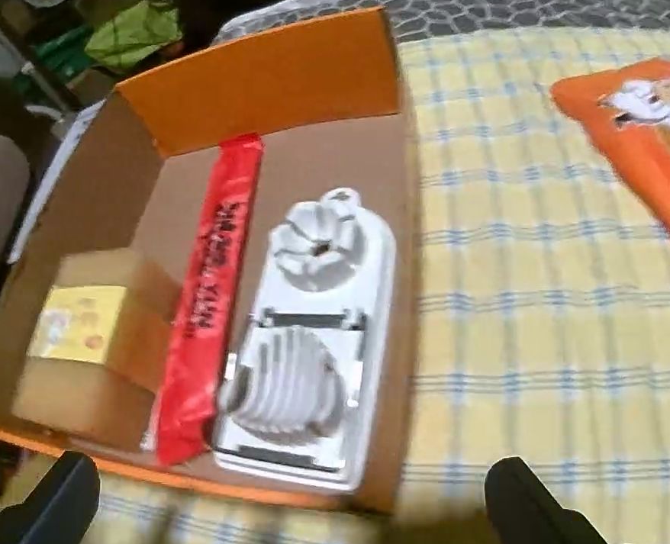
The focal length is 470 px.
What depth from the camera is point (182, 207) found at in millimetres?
370

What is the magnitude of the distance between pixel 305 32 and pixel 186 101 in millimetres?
121

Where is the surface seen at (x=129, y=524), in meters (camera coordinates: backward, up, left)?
(-0.236, -0.152, 0.124)

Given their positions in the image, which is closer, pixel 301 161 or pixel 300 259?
pixel 300 259

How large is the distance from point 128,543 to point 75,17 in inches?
64.02

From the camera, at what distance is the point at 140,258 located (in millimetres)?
273

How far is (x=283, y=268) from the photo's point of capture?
27.3 centimetres

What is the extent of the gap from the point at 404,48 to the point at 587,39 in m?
0.175

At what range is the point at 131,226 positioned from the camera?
14.53 inches

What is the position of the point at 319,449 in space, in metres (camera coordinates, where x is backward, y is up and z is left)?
(-0.221, -0.087, 0.007)

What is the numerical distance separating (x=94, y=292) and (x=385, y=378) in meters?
0.180

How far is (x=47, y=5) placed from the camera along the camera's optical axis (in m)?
1.194

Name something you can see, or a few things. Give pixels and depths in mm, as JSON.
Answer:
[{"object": "orange snack bag", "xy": [663, 180], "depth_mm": 240}, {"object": "worktop", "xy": [533, 363], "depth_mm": 224}]

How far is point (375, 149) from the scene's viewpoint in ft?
1.104

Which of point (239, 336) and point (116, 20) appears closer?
point (239, 336)

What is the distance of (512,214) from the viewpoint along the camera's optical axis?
274mm

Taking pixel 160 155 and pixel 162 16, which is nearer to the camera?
pixel 160 155

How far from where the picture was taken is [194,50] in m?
1.212
